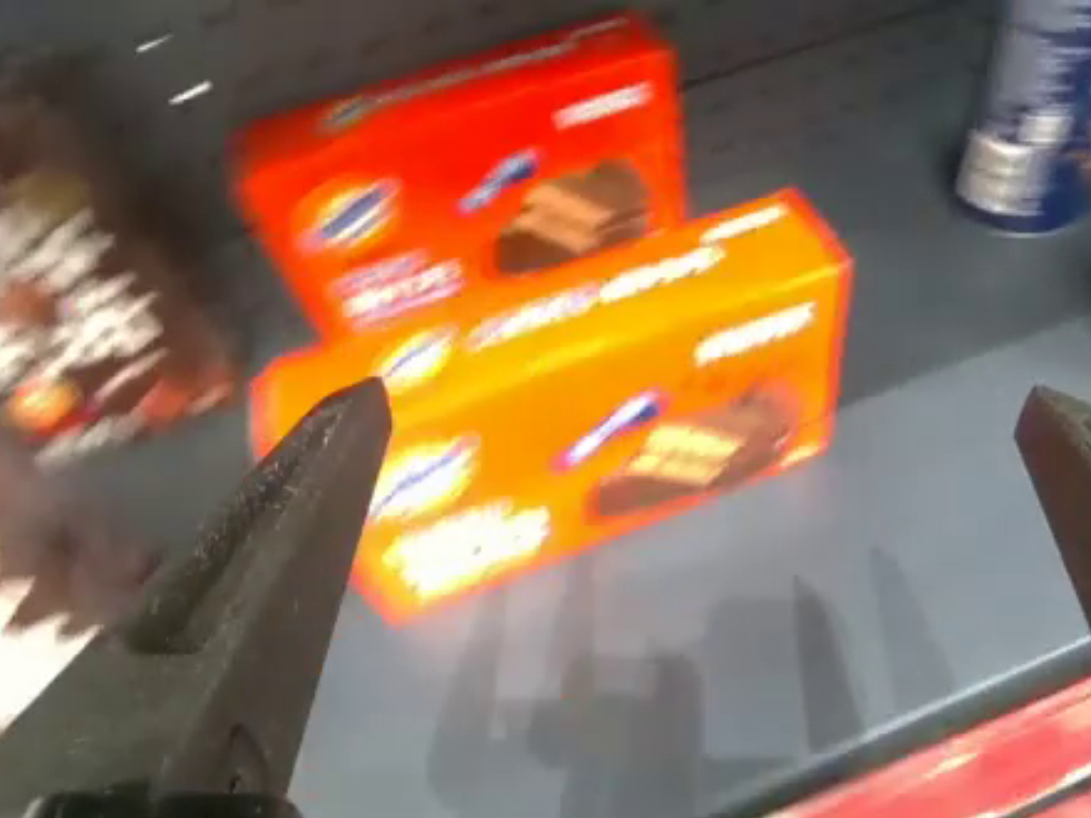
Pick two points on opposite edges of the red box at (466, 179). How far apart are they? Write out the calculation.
Physical size ≈ 17.8 cm
Edges: (265, 240), (678, 116)
Apparent size = √((678 - 265)² + (240 - 116)²) = 431 px
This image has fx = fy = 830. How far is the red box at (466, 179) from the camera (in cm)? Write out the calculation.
Distance = focal length × physical size / apparent size = 830 × 17.8 / 431 = 34.3 cm
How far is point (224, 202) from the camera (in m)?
0.35
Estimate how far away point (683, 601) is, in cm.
29.6
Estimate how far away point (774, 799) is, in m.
0.25
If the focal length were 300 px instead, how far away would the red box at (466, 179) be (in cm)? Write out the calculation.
Distance = focal length × physical size / apparent size = 300 × 17.8 / 431 = 12.4 cm
